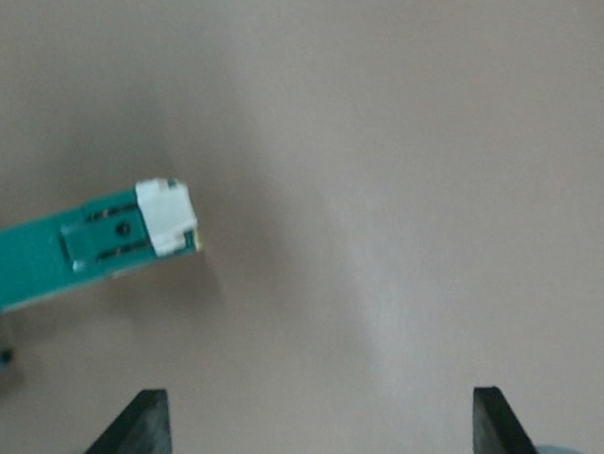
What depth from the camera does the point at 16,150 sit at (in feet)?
1.12

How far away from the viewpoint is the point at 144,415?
5.43 inches

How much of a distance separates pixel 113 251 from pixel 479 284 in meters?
0.23

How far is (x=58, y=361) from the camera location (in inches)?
13.48

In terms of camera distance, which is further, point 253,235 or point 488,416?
point 253,235

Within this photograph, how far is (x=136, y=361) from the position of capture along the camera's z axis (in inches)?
13.52

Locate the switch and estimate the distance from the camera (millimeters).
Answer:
[82,248], 311 millimeters

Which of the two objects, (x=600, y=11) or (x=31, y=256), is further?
(x=600, y=11)

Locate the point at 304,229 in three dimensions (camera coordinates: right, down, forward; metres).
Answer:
(0.003, 0.002, 0.345)

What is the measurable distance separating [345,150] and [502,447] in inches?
9.97

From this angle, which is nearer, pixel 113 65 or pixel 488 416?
pixel 488 416

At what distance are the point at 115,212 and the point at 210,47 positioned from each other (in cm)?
12.6

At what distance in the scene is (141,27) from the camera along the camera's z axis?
1.127 feet

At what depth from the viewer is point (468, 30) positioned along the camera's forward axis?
34.8cm

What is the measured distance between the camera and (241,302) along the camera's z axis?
0.34 meters

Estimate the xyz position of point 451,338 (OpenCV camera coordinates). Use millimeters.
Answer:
(102, 76, 347)

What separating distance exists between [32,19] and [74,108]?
0.202 ft

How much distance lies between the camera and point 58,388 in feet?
1.12
